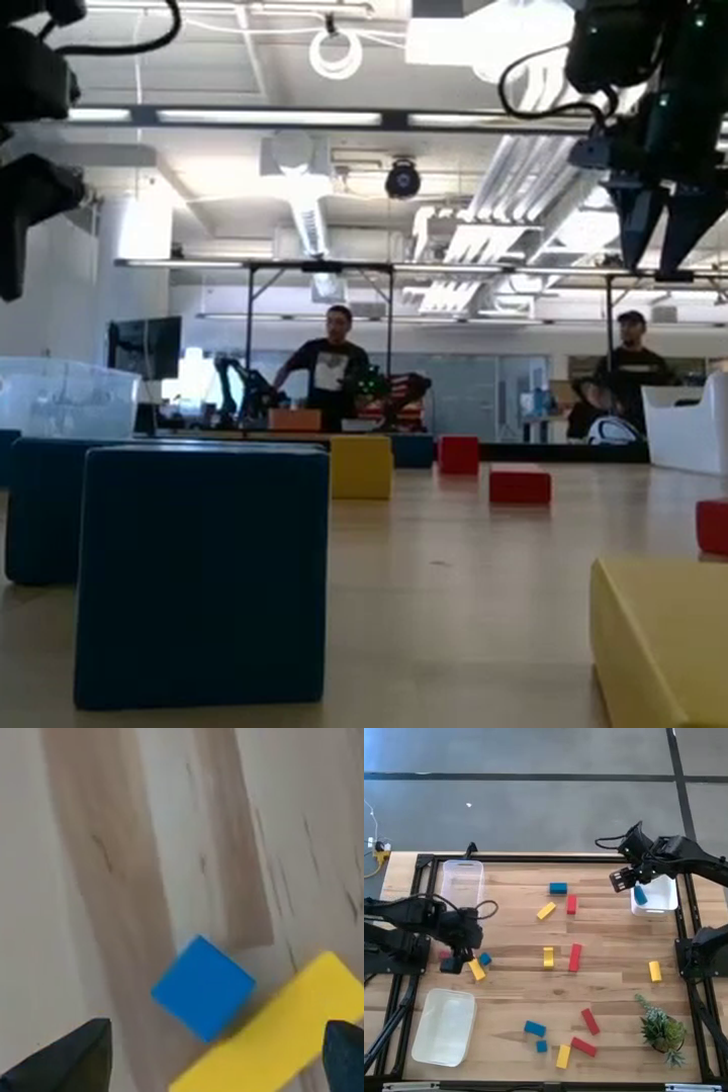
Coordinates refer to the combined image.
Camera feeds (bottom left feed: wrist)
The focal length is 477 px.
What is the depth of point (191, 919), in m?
0.216
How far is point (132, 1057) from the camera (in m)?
0.214
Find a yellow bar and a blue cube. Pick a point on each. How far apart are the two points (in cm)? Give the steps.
Yellow bar: pixel (270, 1045), depth ≈ 19.7 cm
Blue cube: pixel (203, 988), depth ≈ 18.7 cm
Difference across the image ≈ 3.7 cm
Depth difference = 19.7 − 18.7 = 1.0 cm
Straight-line distance = √(difference across the image² + depth difference²) = √(3.7² + 1.0²) = 3.8 cm
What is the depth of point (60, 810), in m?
0.219
